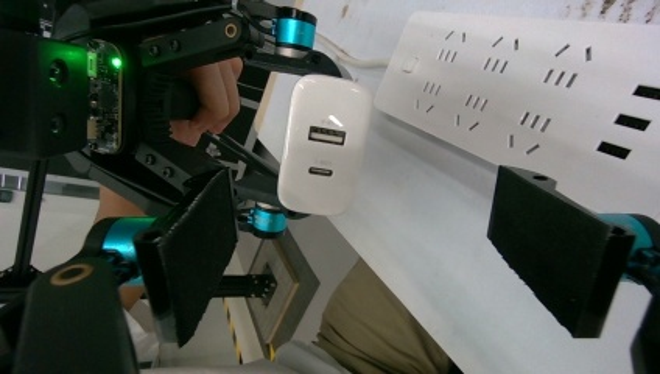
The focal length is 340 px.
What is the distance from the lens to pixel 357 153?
0.371 ft

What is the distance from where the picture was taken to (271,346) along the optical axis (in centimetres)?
168.4

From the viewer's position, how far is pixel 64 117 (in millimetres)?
134

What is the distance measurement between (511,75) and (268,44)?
15.2 cm

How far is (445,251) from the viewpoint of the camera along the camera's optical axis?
252mm

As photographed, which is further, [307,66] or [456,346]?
[456,346]

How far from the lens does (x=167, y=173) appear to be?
147mm

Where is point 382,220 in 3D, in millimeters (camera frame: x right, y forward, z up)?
(48, 311, -31)

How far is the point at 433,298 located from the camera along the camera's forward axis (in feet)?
0.831

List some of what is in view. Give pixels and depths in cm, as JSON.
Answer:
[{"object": "power strip", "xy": [547, 86], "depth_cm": 18.6}]

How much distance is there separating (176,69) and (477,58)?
0.186 metres

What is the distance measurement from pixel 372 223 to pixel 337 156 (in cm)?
21.5

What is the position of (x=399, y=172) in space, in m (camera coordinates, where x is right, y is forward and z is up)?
(0.063, 0.304, 0.013)

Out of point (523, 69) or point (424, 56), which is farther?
point (424, 56)

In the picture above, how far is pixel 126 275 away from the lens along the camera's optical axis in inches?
2.74

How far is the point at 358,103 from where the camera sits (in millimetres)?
110

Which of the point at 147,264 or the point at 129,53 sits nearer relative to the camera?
the point at 147,264

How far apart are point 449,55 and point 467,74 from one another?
0.025 metres
